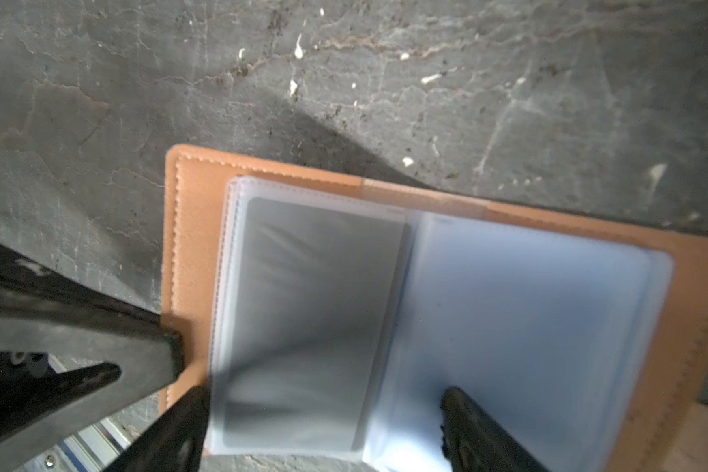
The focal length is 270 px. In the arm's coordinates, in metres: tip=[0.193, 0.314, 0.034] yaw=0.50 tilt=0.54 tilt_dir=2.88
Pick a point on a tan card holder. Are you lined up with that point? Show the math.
Tan card holder: pixel (190, 235)
Spot straight below the gripper: (325, 396)
Gap right in the image ≈ -0.036 m
Gap up in the image ≈ 0.054 m
Image right, in the arm's axes = (cos(yaw), sin(yaw)) = (cos(0.50), sin(0.50)) = (0.878, 0.479)
Image up, in the arm's axes = (-sin(yaw), cos(yaw)) = (-0.479, 0.878)
Move = gap right × image right + gap up × image up = -0.036 × (0.878, 0.479) + 0.054 × (-0.479, 0.878) = (-0.057, 0.030) m
Target = tip + move = (0.193, 0.314) + (-0.057, 0.030) = (0.136, 0.344) m
Distance to move = √((-0.057)² + 0.030²) = 0.064 m
Lined up (within 0.02 m)? 0.064 ≥ 0.02, so no
